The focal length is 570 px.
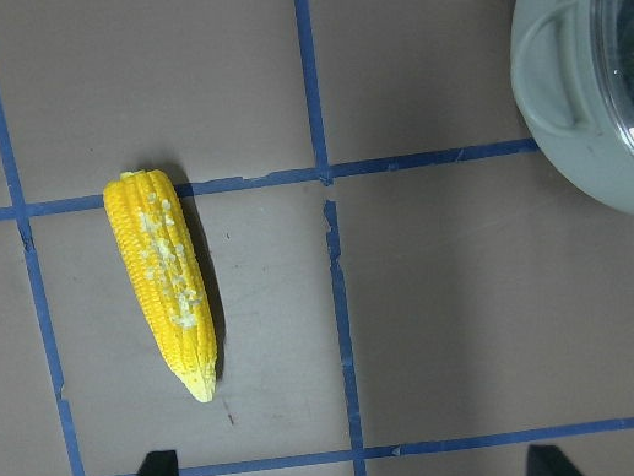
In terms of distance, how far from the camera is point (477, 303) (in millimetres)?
453

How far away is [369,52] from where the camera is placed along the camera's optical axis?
1.377ft

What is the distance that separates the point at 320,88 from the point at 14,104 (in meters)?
0.229

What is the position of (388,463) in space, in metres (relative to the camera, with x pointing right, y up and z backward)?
(0.060, -0.190, -0.476)

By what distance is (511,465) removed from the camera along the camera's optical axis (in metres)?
0.477

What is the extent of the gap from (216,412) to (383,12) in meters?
0.338

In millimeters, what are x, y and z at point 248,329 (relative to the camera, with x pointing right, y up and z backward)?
(-55, -74, -456)

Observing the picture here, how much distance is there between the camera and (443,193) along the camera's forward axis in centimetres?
43.8

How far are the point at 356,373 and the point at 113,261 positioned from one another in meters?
0.214

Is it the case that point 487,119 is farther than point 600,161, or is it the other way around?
point 487,119

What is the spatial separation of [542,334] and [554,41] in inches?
9.49

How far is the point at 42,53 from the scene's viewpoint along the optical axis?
41.7 cm

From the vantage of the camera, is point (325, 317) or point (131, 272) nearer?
point (131, 272)

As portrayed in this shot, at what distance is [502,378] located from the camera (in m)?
0.464

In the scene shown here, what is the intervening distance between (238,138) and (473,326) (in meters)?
0.237

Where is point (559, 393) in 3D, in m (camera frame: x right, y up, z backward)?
(0.199, -0.127, -0.467)

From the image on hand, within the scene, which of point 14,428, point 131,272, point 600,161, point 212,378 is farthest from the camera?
point 14,428

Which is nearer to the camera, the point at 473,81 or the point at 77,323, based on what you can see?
the point at 473,81

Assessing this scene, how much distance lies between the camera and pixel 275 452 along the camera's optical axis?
1.554ft

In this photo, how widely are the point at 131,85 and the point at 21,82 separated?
0.082 meters

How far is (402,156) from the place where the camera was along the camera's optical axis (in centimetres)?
43.3

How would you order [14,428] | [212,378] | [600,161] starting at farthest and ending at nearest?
[14,428] → [212,378] → [600,161]

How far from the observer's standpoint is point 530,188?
43.8 cm
